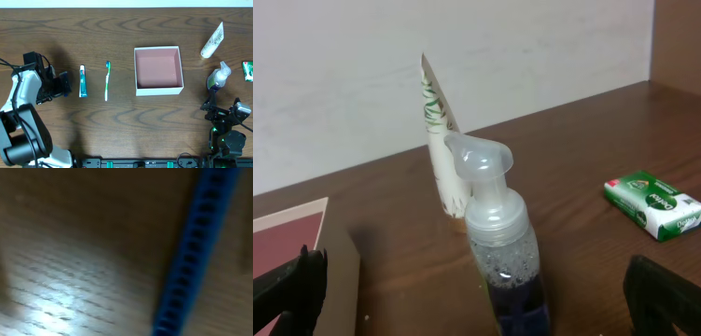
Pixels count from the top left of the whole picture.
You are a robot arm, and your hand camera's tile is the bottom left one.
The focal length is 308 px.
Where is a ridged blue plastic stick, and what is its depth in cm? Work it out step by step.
Pixel: (195, 237)
Edge pixels: (183, 230), (215, 241)
Apparent size = sqrt((215 - 183)^2 + (241 - 230)^2) = 34 px
Real size ≈ 1.3 cm
Distance from the camera = focal length * real size / apparent size = 308 * 1.3 / 34 = 11.8 cm
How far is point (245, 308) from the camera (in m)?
0.13
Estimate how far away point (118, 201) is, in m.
0.11
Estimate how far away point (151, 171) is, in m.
0.10
